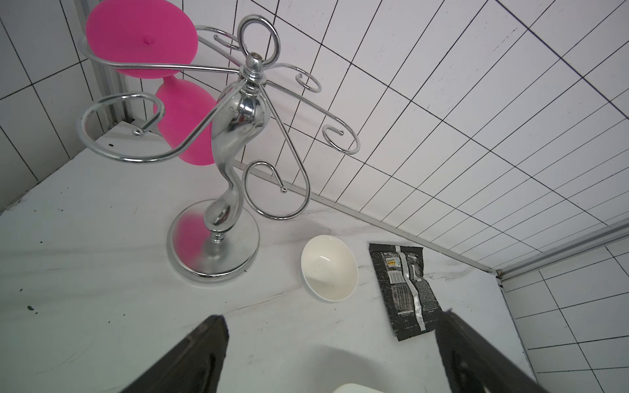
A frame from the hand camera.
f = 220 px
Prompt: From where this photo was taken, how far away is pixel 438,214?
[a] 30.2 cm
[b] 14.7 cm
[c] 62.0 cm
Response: [c] 62.0 cm

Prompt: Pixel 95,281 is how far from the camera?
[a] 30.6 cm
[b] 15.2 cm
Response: [a] 30.6 cm

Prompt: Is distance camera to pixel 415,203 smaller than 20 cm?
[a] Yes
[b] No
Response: [b] No

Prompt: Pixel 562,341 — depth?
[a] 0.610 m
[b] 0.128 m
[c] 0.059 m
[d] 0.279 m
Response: [a] 0.610 m

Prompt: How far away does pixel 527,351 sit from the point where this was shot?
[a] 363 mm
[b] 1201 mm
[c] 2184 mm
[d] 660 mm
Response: [d] 660 mm

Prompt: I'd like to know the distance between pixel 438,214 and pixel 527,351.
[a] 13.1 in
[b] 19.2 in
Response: [b] 19.2 in

